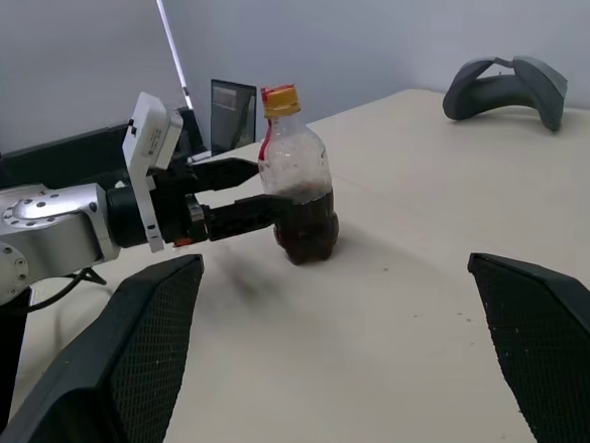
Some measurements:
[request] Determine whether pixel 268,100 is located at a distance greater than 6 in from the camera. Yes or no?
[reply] Yes
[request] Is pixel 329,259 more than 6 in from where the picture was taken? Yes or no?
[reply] Yes
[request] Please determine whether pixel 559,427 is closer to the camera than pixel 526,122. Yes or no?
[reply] Yes
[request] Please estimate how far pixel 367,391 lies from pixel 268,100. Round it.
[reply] 9 in
